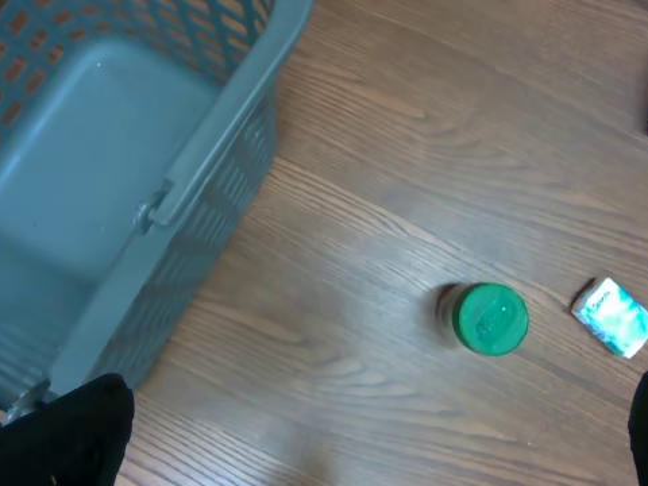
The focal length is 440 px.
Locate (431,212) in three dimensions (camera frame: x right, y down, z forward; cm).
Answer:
(11.9, -3.4, 47.7)

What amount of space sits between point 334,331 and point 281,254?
0.325ft

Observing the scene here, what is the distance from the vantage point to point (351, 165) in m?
0.484

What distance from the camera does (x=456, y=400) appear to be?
45.6 centimetres

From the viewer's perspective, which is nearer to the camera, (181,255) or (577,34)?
(181,255)

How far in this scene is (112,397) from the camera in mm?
92

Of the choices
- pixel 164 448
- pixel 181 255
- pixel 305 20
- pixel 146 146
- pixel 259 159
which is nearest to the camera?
pixel 305 20

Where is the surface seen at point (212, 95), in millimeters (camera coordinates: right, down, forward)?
(-120, -161, 492)

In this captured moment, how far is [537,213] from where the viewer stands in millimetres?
475

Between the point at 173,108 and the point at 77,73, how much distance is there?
4.25 inches

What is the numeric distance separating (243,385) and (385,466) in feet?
0.557

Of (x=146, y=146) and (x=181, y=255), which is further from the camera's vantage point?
(x=146, y=146)

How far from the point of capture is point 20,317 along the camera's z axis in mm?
469

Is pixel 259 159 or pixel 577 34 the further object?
pixel 577 34

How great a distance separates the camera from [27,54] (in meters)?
0.447

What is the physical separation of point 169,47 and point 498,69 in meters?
0.361

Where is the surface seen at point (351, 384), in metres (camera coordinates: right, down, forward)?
(0.030, 0.148, 0.460)

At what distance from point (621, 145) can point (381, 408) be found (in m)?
0.410

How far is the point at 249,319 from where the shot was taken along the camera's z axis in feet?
1.538

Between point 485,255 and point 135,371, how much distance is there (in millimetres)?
361

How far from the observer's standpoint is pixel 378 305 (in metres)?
0.468

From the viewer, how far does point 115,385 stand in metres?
0.094

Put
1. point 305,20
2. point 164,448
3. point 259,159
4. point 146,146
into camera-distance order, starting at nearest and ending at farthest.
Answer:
point 305,20 < point 259,159 < point 164,448 < point 146,146
